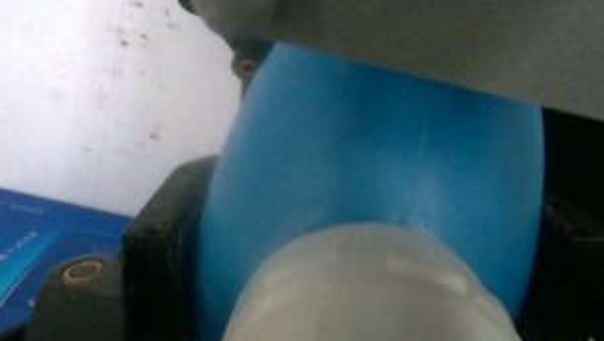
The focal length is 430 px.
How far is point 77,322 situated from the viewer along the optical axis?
59mm

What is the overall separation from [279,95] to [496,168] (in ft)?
0.13

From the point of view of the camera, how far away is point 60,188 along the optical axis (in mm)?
363

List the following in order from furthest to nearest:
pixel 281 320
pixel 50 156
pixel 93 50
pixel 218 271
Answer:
pixel 50 156 > pixel 93 50 > pixel 218 271 > pixel 281 320

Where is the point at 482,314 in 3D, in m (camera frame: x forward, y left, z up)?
(0.054, -0.023, -0.018)

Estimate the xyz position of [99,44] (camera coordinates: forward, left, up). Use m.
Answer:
(0.328, 0.158, 0.099)

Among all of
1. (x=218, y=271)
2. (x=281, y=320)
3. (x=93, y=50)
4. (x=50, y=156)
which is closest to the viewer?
(x=281, y=320)

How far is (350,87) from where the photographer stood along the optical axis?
7.0 centimetres

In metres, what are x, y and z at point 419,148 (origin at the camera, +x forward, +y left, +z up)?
(0.069, -0.019, 0.004)

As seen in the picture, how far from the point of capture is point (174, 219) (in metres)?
0.08

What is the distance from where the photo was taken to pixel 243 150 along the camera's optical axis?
0.08 meters

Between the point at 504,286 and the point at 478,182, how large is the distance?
0.02m

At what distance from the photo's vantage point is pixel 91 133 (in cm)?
34.9

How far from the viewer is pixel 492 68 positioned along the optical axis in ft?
0.15

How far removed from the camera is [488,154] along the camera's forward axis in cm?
7.3

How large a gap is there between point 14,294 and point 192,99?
0.587 ft

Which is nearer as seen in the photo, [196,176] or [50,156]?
[196,176]

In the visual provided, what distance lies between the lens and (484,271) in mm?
72

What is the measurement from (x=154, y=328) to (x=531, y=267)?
0.233ft

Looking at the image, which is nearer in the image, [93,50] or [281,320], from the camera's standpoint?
[281,320]
